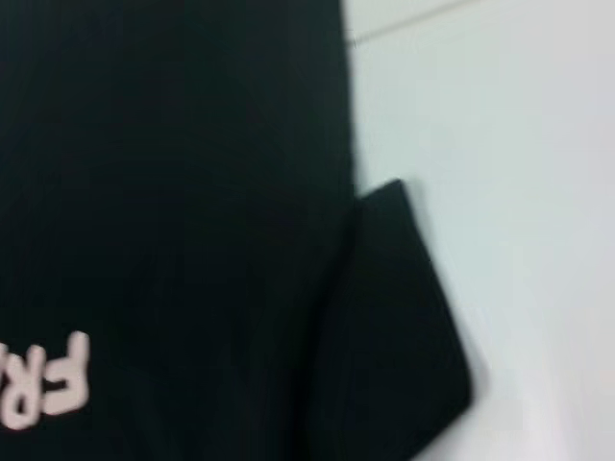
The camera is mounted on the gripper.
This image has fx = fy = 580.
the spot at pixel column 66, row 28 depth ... 50.7 cm
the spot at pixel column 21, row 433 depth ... 35.5 cm
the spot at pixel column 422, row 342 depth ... 26.7 cm
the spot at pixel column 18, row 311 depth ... 39.9 cm
